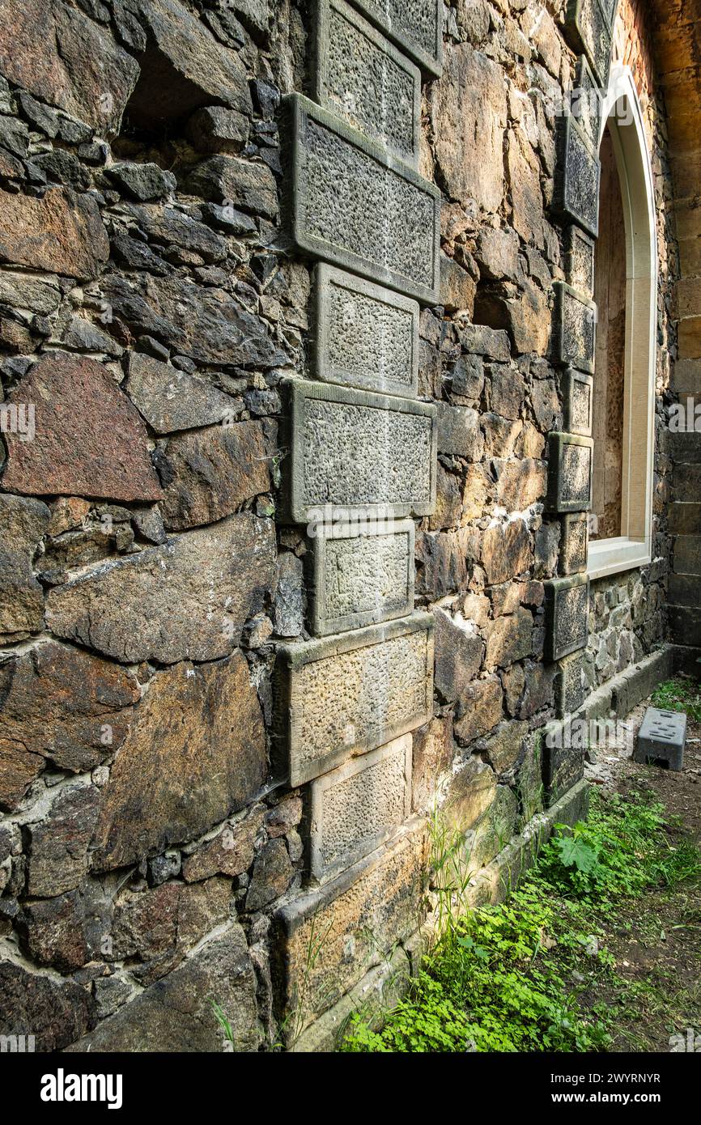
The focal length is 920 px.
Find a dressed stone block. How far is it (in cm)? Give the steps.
Pixel: (363, 205)
Edges: (291, 97), (437, 302)
Apparent size = sqrt((437 - 291)**2 + (302 - 97)**2) = 252 px
Real size ~ 56.6 cm
Distance = focal length * real size / apparent size = 920 * 56.6 / 252 = 206.6 cm
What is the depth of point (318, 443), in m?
1.976
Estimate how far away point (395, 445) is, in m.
2.262
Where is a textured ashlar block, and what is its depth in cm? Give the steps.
Pixel: (348, 923)
Edges: (282, 1003), (424, 822)
Apparent size = sqrt((424 - 282)**2 + (1003 - 822)**2) = 230 px
Real size ~ 54.0 cm
Distance = focal length * real size / apparent size = 920 * 54.0 / 230 = 216.0 cm
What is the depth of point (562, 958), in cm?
267.0
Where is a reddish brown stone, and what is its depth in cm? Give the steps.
Pixel: (182, 761)
Edges: (104, 868), (245, 662)
Apparent size = sqrt((245 - 104)**2 + (868 - 662)**2) = 250 px
Real size ~ 47.7 cm
Distance = focal length * real size / apparent size = 920 * 47.7 / 250 = 175.5 cm
